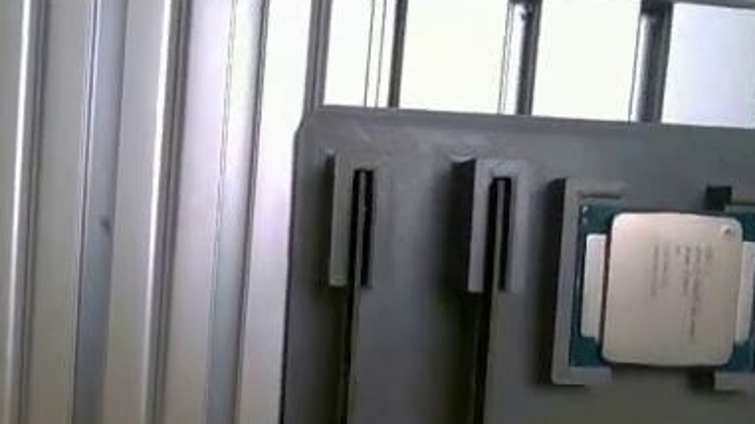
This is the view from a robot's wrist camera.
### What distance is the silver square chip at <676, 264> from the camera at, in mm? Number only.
215

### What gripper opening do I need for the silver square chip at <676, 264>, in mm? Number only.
39

